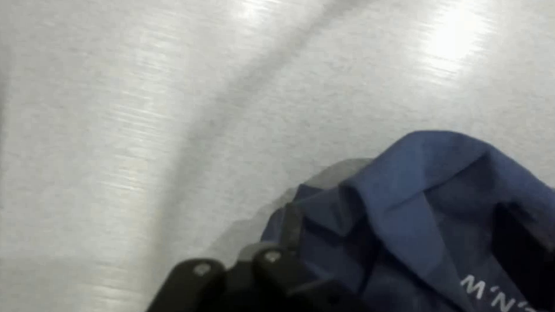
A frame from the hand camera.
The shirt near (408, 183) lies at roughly 159 millimetres from the camera.
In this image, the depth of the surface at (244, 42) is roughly 204 millimetres.
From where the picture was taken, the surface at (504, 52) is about 205 millimetres away.
